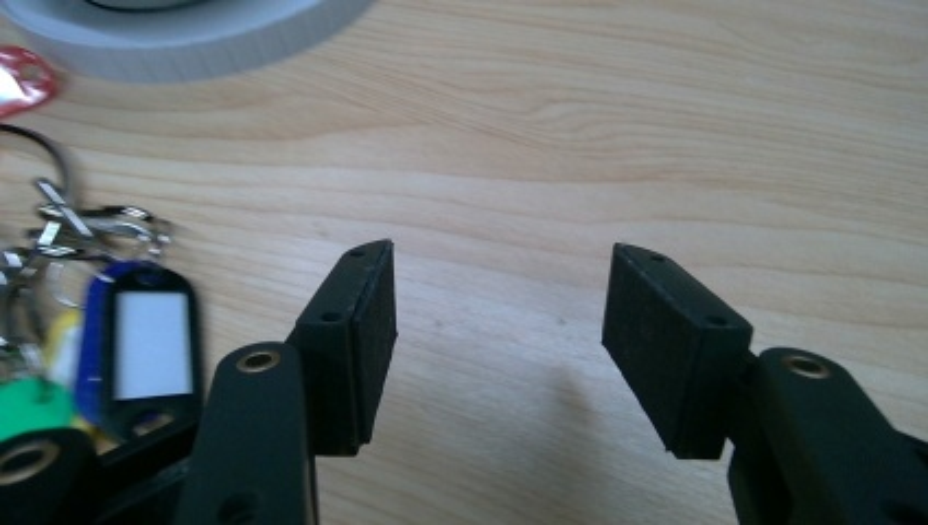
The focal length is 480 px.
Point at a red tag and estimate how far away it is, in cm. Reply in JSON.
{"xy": [27, 75], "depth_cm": 17.2}
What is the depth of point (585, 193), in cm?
15.4
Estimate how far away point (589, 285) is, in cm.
13.6
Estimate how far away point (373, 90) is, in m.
0.178
